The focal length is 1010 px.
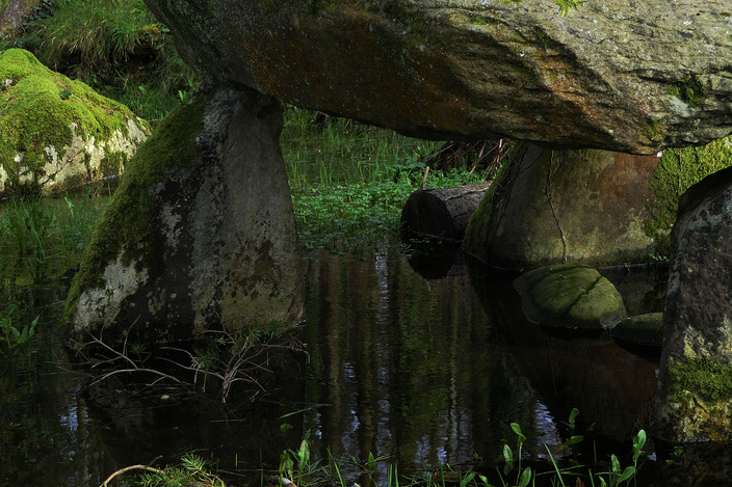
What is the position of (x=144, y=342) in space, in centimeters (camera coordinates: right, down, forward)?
(-108, 48, 497)

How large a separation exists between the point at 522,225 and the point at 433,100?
8.95 feet

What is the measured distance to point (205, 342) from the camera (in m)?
5.01

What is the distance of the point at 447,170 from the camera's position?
8562 mm

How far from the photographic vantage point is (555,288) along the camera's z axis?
5.42 m

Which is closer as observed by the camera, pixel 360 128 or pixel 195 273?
pixel 195 273

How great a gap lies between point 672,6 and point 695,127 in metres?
0.43

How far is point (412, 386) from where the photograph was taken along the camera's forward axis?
4336 mm

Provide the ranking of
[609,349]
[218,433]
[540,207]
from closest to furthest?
[218,433] → [609,349] → [540,207]

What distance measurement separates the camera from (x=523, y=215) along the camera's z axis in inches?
243

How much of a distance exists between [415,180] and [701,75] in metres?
5.03

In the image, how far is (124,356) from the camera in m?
4.46

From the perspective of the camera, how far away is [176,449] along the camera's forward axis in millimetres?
3837

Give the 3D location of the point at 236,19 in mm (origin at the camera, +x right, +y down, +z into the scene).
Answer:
(-558, -968, 4320)

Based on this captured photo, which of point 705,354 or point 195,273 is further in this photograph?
point 195,273

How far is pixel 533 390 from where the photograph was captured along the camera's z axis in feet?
14.2

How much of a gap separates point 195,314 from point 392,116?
174cm

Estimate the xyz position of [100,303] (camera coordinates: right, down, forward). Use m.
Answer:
(-1.30, 0.29, 4.99)

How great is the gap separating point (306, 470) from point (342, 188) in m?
4.77

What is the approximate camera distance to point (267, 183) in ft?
16.7

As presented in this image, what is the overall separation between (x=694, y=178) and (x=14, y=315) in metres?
4.07

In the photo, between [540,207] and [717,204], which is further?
[540,207]

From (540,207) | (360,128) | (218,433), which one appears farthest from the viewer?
(360,128)
